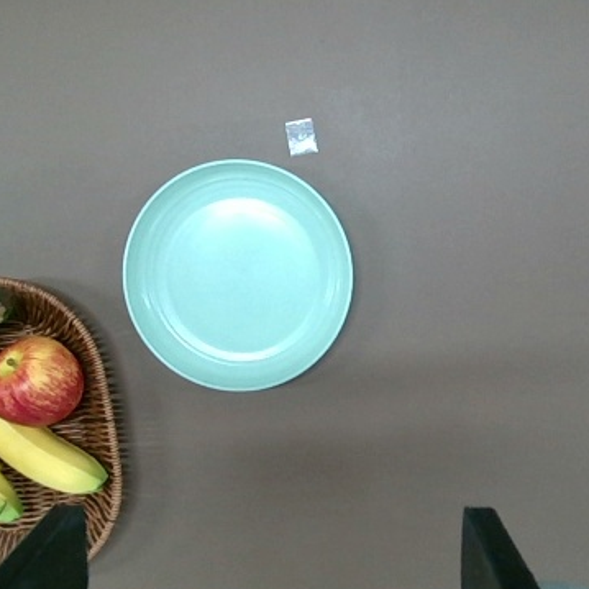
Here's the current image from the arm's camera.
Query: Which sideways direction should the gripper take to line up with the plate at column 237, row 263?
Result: left
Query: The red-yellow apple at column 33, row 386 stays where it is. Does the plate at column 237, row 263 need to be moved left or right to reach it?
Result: left
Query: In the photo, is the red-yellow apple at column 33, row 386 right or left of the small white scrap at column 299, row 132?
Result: left
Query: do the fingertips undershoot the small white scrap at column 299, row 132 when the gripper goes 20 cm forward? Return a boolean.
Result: true
